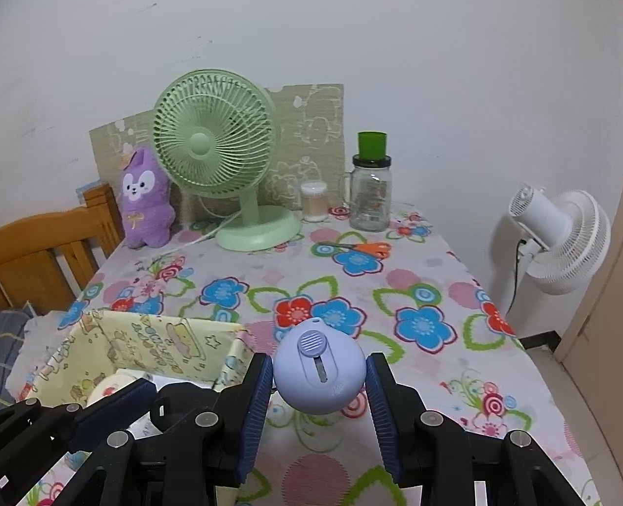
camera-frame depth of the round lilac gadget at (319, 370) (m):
0.11
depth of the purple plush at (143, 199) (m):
0.55
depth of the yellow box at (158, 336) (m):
0.25
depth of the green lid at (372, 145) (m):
0.50
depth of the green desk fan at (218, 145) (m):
0.40
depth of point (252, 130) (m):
0.40
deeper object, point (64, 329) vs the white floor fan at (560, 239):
white floor fan at (560, 239)
